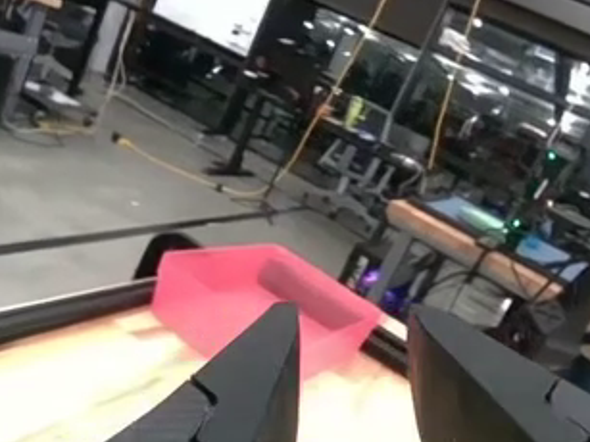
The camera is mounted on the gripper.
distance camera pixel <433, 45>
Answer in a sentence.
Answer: The distance between the lens and pixel <433, 45> is 169.8 inches.
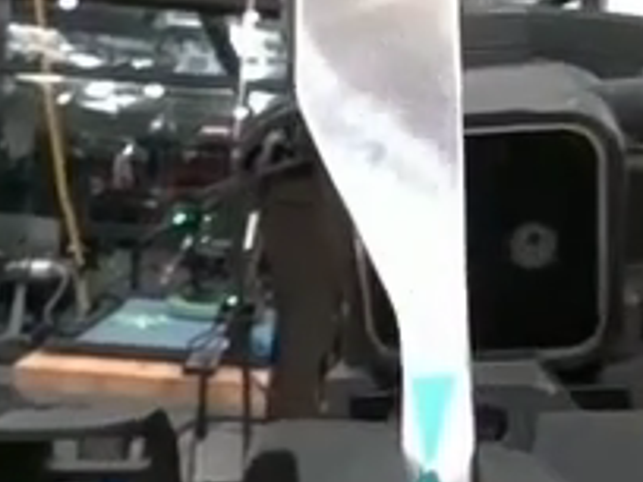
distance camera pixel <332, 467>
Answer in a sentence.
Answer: The distance between the lens and pixel <332, 467> is 5.7 inches.
